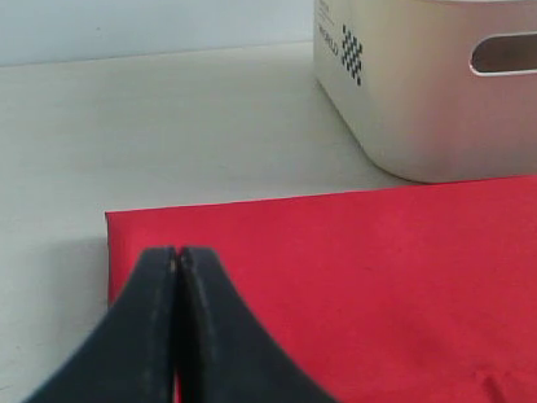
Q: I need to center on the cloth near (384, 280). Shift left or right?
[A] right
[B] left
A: A
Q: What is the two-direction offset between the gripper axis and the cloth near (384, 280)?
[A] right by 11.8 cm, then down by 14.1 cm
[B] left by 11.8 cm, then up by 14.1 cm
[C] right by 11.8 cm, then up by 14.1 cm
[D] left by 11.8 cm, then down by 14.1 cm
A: A
